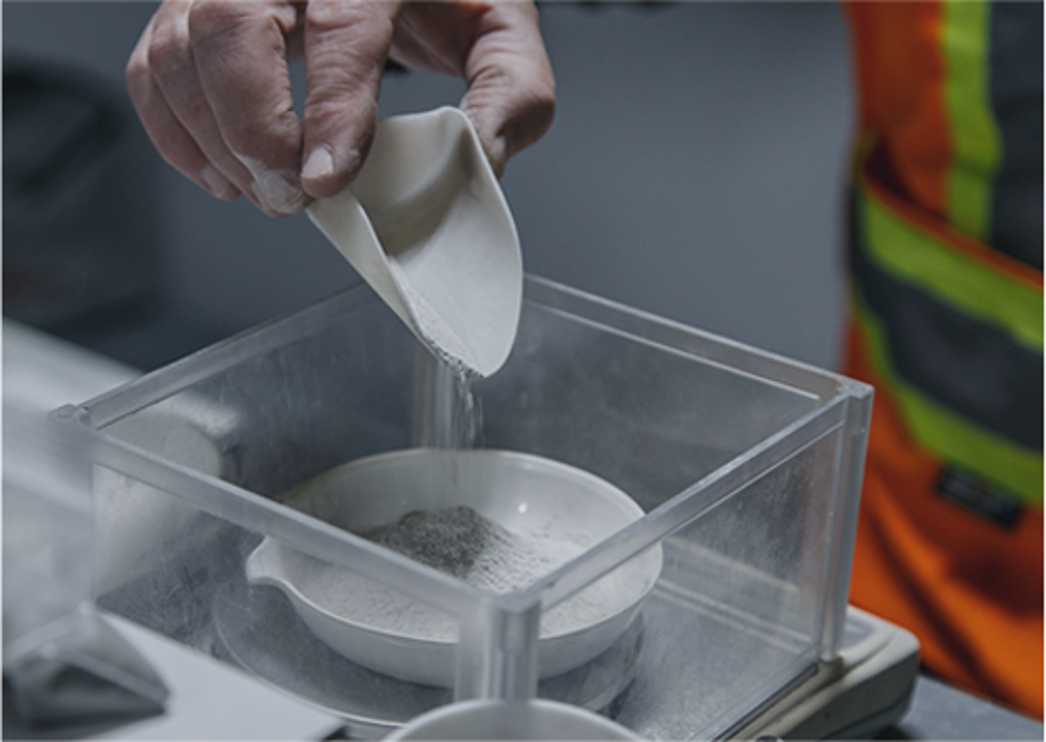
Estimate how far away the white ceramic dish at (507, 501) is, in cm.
84.4
